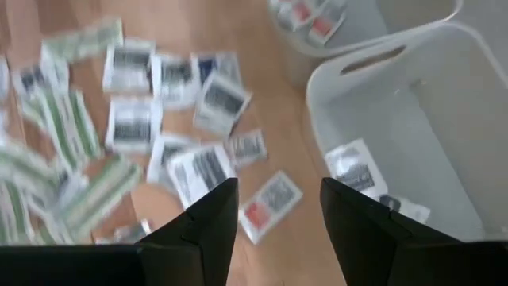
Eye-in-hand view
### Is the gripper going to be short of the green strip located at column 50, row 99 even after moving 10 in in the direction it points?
Nope

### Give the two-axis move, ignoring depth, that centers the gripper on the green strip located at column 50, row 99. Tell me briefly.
About 8.7 in to the left and 0.2 in up.

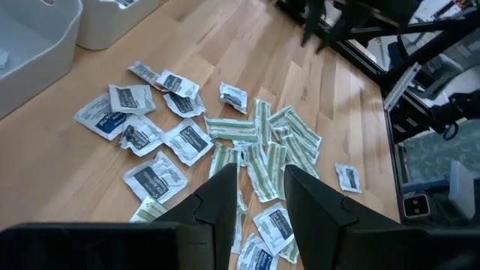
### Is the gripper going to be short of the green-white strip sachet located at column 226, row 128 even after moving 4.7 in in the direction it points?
Yep

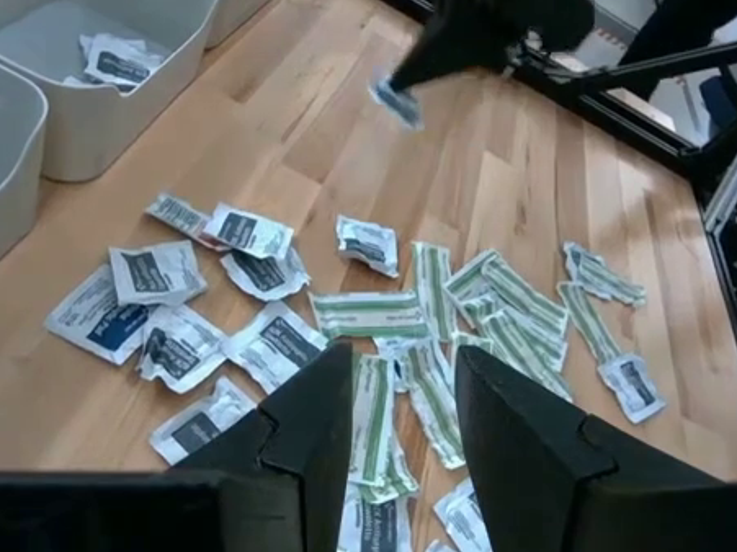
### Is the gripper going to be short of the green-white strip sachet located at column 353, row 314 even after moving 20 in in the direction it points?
Nope

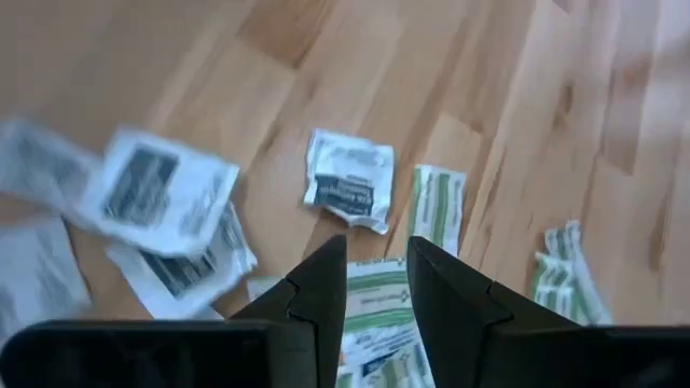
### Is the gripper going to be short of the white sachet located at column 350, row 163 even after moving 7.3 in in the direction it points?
Nope

